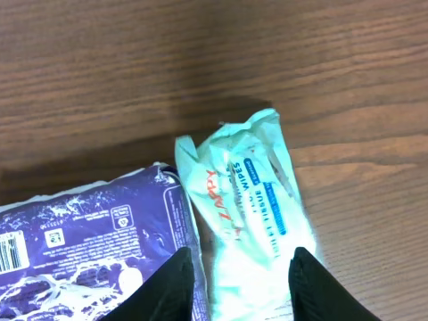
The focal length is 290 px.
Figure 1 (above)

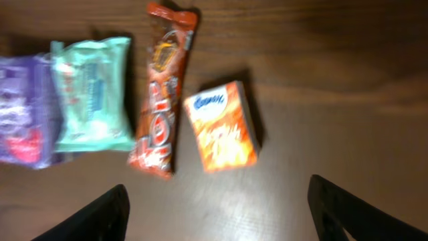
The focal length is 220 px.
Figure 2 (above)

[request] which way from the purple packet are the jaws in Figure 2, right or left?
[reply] right
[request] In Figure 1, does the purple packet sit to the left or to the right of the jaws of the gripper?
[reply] left
